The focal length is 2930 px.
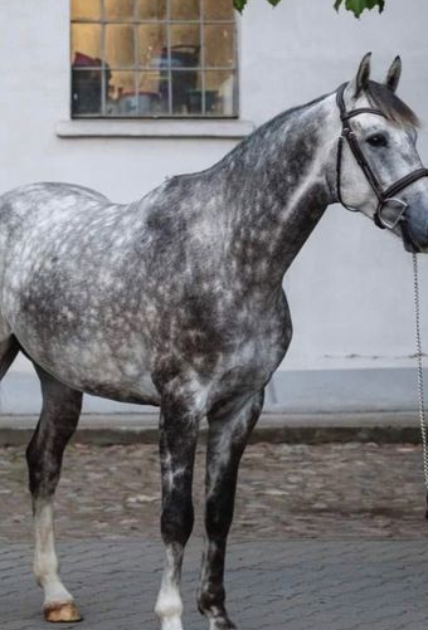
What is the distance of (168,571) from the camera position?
39.0ft

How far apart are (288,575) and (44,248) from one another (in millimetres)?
2766

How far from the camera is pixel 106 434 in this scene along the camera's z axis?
22.2m

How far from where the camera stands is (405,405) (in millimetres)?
23910

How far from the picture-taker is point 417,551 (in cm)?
1608

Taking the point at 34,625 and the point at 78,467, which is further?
the point at 78,467

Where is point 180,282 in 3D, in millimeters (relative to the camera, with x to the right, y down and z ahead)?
(-135, -133, 11874)

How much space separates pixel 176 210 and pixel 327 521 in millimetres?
5945

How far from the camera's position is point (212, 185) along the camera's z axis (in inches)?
475

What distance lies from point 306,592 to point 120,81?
10.4 m

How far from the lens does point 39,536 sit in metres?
13.4

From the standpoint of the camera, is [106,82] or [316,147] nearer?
[316,147]

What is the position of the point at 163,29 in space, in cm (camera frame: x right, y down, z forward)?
(-42, -234, 2400)

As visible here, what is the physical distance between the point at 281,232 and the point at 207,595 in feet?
5.37

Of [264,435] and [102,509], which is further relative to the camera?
[264,435]

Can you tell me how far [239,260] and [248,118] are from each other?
12.3 meters

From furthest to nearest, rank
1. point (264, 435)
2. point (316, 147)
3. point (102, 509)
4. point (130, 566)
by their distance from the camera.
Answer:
point (264, 435)
point (102, 509)
point (130, 566)
point (316, 147)

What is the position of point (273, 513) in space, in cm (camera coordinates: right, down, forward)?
(37, 123, 1810)

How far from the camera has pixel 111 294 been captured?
1229 centimetres

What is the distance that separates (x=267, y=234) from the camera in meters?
11.7

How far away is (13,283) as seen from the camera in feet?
42.9

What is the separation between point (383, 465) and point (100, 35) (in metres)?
4.89

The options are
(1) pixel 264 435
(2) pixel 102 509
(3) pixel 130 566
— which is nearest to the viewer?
(3) pixel 130 566
